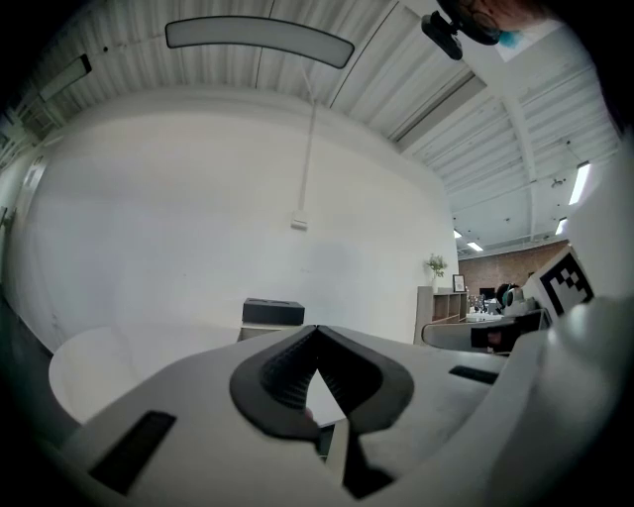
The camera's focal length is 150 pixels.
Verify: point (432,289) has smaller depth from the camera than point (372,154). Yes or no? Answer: Yes
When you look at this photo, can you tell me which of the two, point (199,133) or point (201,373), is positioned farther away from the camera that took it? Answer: Point (199,133) is further away.
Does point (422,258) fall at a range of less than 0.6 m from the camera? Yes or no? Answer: No
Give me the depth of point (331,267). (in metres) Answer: 0.820 m, roughly.
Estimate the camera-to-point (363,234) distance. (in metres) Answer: 0.935 m or so.
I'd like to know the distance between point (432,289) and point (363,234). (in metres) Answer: About 0.688 m apart.
